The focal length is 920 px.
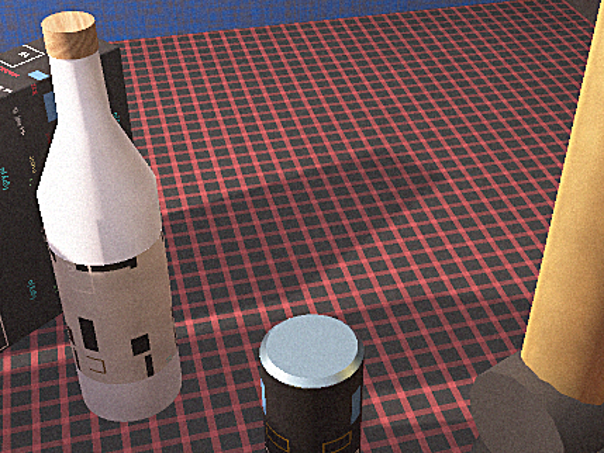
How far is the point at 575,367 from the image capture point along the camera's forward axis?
0.51 m

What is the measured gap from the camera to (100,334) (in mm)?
637

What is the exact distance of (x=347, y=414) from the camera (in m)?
0.58

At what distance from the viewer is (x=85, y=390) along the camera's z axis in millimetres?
688

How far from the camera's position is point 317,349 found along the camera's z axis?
574 millimetres

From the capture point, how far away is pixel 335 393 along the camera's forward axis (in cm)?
56.0

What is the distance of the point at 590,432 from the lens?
0.52m

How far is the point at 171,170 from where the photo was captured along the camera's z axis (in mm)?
966

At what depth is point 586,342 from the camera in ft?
1.62
